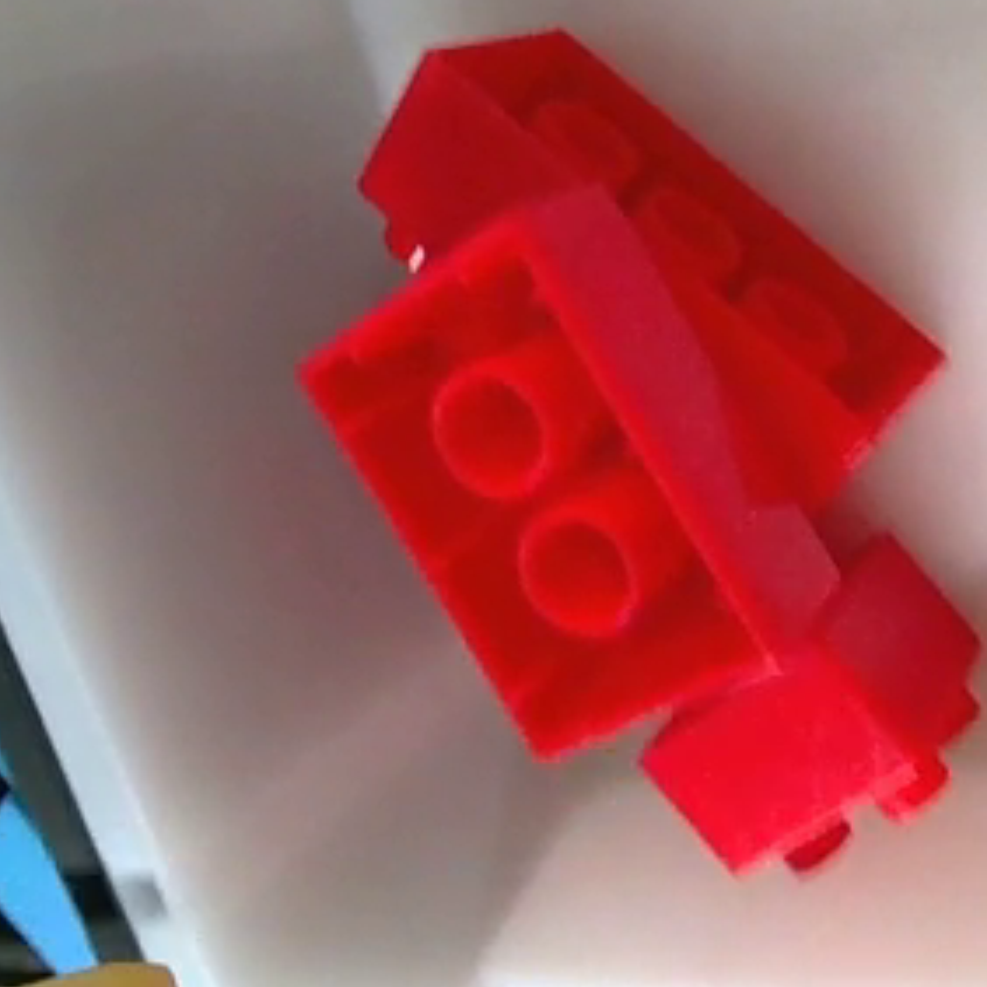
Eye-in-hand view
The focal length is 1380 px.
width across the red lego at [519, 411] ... 3.5 centimeters
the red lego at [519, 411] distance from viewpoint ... 13.6 centimeters
